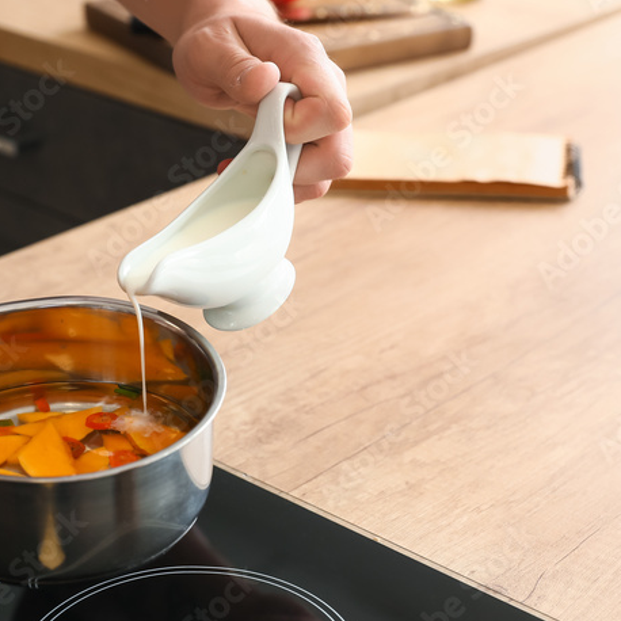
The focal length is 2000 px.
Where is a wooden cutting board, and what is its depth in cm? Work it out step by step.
Location: (312, 16)
Opposite edges: (87, 22), (469, 25)
Apparent span = √((469 − 87)² + (25 − 22)²) = 382 px
Real span ≈ 33.9 cm
Depth = focal length × real span / apparent span = 2000 × 33.9 / 382 = 177.5 cm
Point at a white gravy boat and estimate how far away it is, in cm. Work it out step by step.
Location: (229, 235)
Opposite edges: (189, 305), (300, 94)
Apparent span = √((300 − 189)² + (305 − 94)²) = 238 px
Real span ≈ 12.3 cm
Depth = focal length × real span / apparent span = 2000 × 12.3 / 238 = 103.4 cm
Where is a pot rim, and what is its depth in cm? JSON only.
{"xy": [48, 303], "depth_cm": 103.3}
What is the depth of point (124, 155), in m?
1.81
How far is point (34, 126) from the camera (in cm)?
189.2
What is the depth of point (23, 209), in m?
1.96
